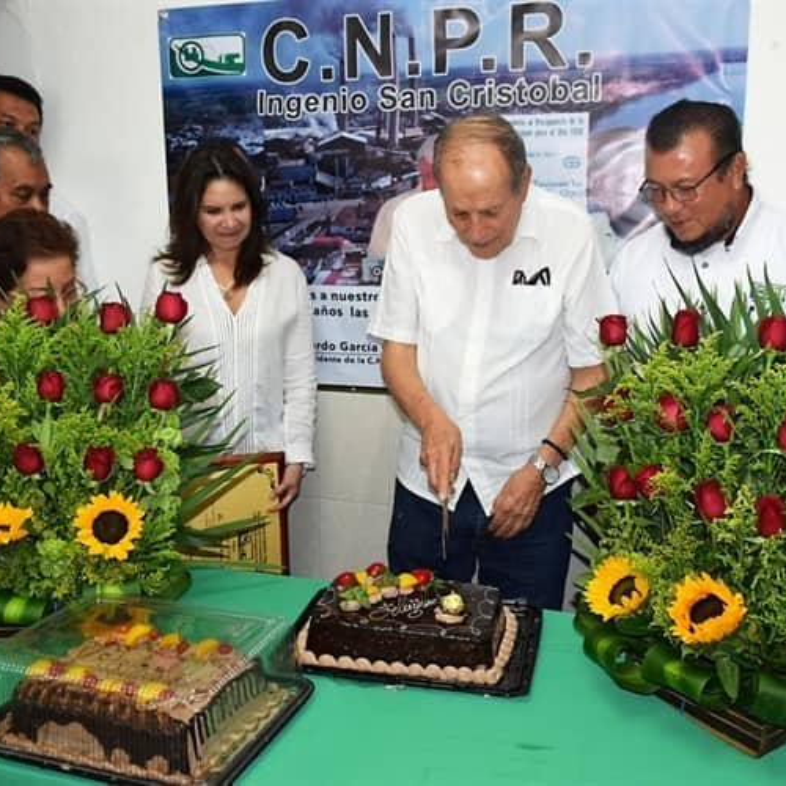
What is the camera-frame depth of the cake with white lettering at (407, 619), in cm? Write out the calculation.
Edge pixels: (298, 622), (516, 652)
Real size across the line of sight ≈ 37.4 cm
Apparent size = √((516 − 298)² + (652 − 622)²) = 220 px
Focal length ≈ 870 px
Distance from the camera = focal length × real size / apparent size = 870 × 37.4 / 220 = 147.9 cm
